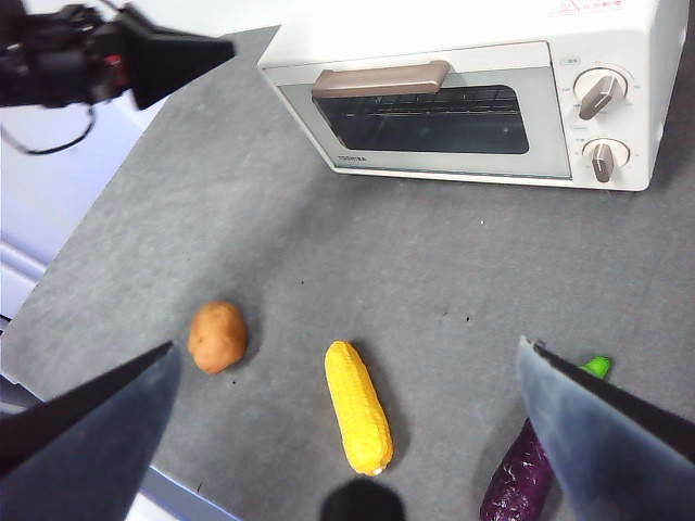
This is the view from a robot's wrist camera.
Question: Next: point (433, 28) or point (235, 368), which is closer to the camera?
Answer: Point (433, 28).

Question: Tell me how far into the scene the eggplant located at (529, 475) sits, measured from the camera. No need to be exact.
Answer: 14in.

Question: Could you tell me how far apart the eggplant located at (529, 475) and point (557, 474) really are? No need to be exact.
Answer: 11in.

Question: How far is point (546, 342) from me, looking through this camera? No need to be exact.
Answer: 17in.

Question: What's the distance from my viewpoint to point (557, 474)? No need to be exact.
Answer: 4in.

